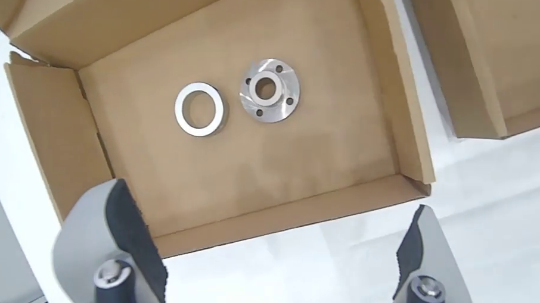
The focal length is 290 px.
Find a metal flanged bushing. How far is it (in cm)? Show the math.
Pixel: (271, 74)
Edge pixels: (269, 58), (269, 122)
Size in pixels = 122 − 58 = 64 px
Actual size ≈ 5.6 cm
Distance = focal length × actual size ÷ size in pixels = 290 × 5.6 ÷ 64 = 25.4 cm
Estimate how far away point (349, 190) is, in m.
0.256
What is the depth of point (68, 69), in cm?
29.1
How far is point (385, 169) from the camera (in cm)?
25.7
